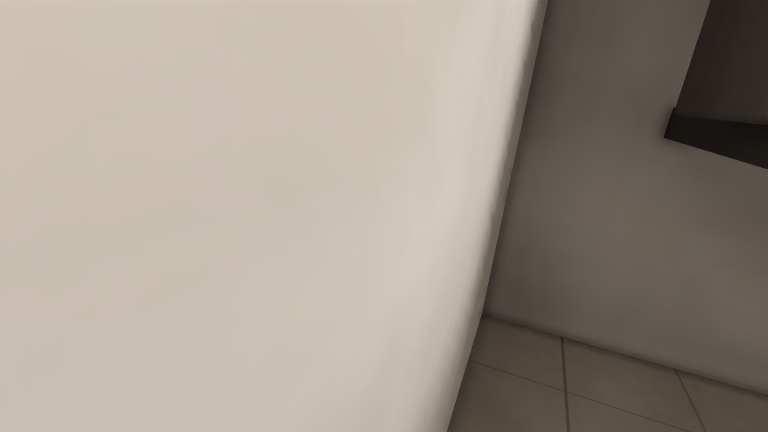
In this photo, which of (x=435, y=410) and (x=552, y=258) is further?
(x=552, y=258)

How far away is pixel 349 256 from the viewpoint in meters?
0.13

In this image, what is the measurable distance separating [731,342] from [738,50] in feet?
3.20

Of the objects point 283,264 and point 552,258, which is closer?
point 283,264

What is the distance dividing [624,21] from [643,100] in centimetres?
20.8

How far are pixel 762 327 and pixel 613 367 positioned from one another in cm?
39.3

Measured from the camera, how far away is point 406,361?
262 mm

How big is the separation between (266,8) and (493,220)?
82.4 cm

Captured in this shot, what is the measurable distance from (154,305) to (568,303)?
4.504 feet

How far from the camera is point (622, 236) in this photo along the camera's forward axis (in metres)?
1.15

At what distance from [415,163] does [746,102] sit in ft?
1.70

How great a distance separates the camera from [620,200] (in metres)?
1.13

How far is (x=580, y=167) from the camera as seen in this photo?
3.758ft

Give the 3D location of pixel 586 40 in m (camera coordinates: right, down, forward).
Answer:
(0.540, -0.468, 1.061)

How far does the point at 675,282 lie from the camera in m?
1.13

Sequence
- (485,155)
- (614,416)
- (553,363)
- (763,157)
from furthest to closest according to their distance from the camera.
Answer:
(553,363) → (614,416) → (763,157) → (485,155)

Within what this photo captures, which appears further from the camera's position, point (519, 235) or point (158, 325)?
point (519, 235)

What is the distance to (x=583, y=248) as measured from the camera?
1.20m

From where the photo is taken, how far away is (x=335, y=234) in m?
0.12

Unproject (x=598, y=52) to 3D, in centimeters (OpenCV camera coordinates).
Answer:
(57.1, -43.5, 105.9)

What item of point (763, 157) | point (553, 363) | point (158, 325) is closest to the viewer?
point (158, 325)

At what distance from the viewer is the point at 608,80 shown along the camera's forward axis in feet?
3.50

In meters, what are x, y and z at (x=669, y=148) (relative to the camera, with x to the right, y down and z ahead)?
(0.758, -0.179, 1.056)
